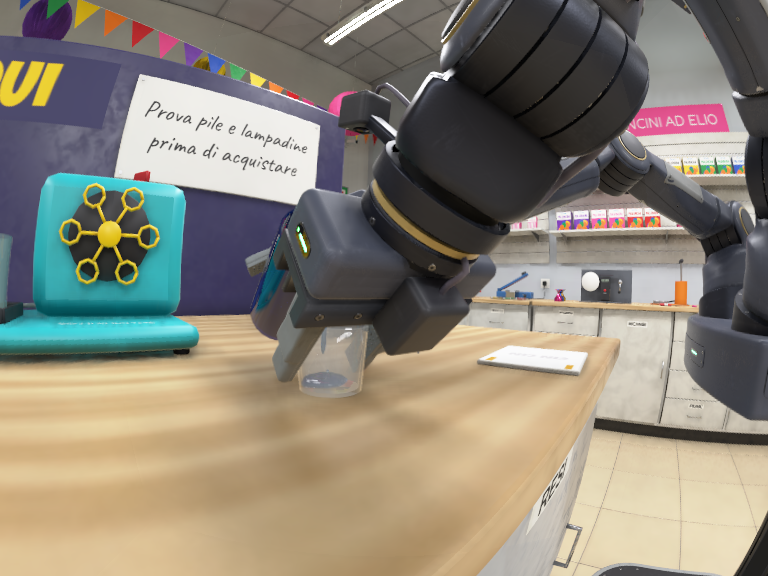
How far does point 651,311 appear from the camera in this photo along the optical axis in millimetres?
1681

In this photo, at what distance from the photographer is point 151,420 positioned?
14.0 centimetres

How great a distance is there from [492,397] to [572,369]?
0.10 meters

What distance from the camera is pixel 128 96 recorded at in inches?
19.35

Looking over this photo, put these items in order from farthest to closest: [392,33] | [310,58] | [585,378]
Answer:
[310,58] > [392,33] > [585,378]

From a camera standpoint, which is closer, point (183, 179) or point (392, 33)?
point (183, 179)

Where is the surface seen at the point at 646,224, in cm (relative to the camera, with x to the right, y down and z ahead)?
(202.2, -48.9, 206.2)

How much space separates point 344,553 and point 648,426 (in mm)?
2532

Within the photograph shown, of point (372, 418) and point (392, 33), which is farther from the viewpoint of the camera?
point (392, 33)

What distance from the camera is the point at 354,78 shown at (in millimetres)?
4173

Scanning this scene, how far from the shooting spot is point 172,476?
97 millimetres

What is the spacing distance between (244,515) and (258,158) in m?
0.79

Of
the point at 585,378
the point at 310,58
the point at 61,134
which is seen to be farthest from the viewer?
the point at 310,58

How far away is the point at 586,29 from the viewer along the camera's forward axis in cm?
7.5

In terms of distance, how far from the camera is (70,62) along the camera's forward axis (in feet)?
1.22

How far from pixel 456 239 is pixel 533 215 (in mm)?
307

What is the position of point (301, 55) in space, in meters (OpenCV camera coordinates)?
(-1.034, -2.915, 3.516)

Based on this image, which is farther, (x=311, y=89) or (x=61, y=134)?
(x=311, y=89)

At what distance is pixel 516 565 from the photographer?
8.78 inches

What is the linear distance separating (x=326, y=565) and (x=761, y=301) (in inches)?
16.53

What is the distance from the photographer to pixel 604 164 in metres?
0.39

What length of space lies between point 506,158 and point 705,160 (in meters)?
3.01

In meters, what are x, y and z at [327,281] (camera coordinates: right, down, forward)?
(-0.022, -0.003, 0.131)
